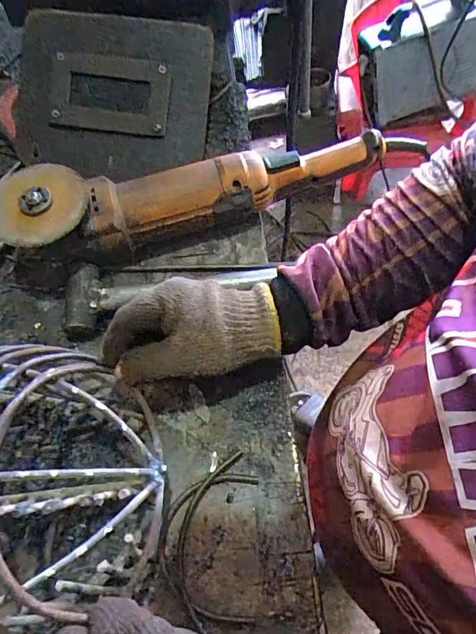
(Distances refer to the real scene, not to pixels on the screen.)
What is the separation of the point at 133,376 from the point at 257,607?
7.64 inches

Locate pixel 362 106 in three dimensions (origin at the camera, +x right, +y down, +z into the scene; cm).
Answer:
(39.9, -67.7, 136.3)

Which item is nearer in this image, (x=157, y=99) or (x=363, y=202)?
(x=157, y=99)

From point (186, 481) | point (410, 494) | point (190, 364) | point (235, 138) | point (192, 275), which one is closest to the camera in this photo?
point (410, 494)

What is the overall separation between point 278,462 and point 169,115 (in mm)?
385

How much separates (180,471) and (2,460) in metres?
0.164

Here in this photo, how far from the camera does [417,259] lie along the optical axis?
0.324 metres

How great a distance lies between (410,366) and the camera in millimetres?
277

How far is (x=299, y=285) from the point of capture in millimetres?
331

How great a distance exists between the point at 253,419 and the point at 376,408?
0.131 m

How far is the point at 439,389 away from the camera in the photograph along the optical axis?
232mm

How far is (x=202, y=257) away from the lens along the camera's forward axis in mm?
454

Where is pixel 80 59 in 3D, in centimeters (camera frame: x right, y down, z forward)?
(-17.7, -29.0, 48.0)

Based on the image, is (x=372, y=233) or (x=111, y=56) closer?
(x=372, y=233)

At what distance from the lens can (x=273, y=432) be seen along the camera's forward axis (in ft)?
1.212

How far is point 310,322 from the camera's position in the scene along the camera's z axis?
1.087 ft

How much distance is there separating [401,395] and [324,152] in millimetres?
283

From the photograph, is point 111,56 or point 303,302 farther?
point 111,56

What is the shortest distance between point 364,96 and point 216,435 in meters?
1.310

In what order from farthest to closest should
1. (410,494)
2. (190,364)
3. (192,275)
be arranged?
1. (192,275)
2. (190,364)
3. (410,494)

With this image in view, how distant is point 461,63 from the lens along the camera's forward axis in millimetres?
1244

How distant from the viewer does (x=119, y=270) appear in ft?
1.481

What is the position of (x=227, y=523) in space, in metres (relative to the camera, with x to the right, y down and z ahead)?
(-0.009, 0.166, 0.346)
